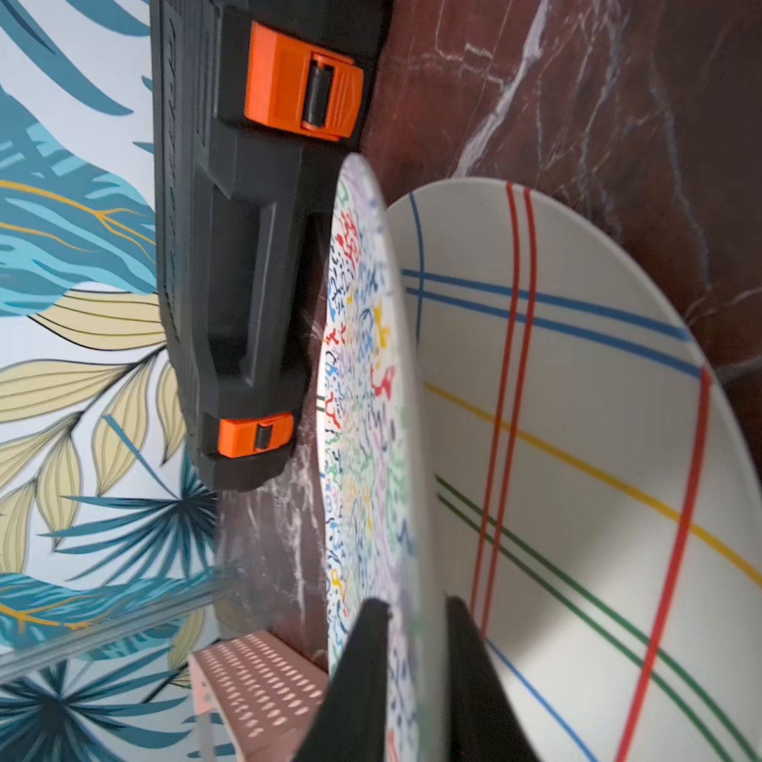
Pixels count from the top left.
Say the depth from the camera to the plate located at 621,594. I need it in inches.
5.2
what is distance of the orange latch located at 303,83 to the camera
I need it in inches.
7.9
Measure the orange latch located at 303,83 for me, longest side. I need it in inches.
2.1
